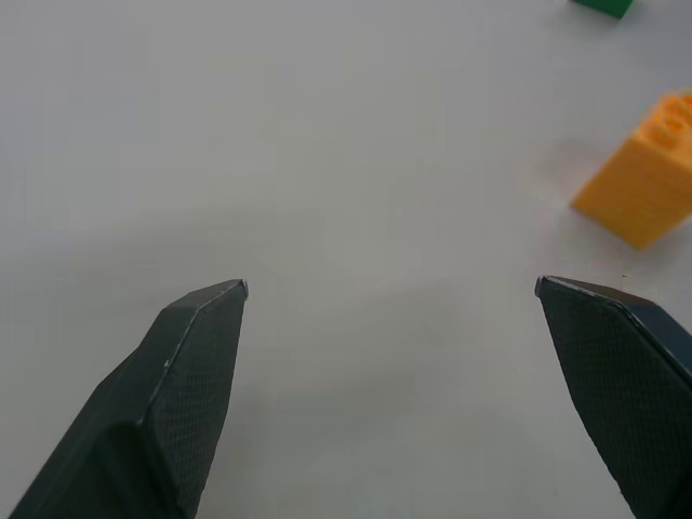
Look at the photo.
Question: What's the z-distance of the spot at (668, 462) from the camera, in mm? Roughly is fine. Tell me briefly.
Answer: Around 61 mm.

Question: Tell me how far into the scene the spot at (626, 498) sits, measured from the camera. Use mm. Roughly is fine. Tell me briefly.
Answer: Estimated at 68 mm.

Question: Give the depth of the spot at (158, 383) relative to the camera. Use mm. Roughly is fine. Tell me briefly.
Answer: Estimated at 61 mm.

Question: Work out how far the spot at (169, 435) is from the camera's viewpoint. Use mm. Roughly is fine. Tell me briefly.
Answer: 61 mm, roughly.

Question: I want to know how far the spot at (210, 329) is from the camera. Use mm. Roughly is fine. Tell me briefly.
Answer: 77 mm.

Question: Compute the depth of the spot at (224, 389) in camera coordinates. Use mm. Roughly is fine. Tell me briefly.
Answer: Depth: 80 mm.

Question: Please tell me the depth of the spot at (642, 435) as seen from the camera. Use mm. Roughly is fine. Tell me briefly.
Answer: Estimated at 65 mm.

